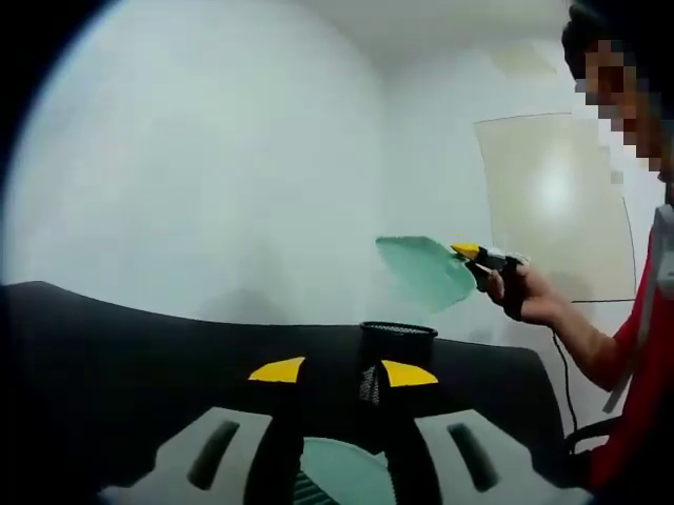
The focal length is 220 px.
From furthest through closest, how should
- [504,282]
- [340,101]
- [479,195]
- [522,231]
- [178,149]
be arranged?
[340,101] → [479,195] → [522,231] → [178,149] → [504,282]

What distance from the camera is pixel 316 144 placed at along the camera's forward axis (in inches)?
29.38

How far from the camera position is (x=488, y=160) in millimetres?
670

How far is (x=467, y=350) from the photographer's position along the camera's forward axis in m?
0.51

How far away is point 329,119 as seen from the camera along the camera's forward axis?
783mm

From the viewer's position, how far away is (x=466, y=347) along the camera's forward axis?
0.55 meters

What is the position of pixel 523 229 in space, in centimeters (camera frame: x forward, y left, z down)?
(55.2, -59.2, -9.8)

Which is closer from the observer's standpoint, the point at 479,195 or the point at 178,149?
the point at 178,149

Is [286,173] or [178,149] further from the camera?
[286,173]

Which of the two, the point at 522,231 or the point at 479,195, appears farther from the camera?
the point at 479,195

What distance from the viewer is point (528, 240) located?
0.54m

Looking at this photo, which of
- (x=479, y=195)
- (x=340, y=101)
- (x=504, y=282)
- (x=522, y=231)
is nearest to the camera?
(x=504, y=282)

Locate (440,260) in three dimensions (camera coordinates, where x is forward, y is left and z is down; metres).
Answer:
(0.350, -0.162, 0.001)

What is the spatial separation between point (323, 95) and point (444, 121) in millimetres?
569

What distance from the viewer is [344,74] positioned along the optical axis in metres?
0.84

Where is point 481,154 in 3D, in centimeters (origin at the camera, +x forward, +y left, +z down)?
(69.1, -55.0, -42.1)

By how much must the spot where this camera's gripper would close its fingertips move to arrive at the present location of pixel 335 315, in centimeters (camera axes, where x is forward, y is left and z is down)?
(71.1, 3.0, 16.2)

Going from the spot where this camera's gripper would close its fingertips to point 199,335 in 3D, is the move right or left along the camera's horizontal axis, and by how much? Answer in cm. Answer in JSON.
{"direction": "left", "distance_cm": 28.9}

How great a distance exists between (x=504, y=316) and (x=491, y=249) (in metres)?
0.39

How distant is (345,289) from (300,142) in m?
0.58

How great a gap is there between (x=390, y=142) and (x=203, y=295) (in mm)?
1087

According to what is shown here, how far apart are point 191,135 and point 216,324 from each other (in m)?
0.52

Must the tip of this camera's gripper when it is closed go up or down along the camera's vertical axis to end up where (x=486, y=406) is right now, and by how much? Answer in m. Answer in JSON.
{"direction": "down", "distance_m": 0.132}

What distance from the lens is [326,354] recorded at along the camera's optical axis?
0.42 meters

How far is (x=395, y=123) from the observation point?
1042 mm

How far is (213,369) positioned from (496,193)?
3.002 feet

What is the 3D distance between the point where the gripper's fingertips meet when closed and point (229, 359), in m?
0.26
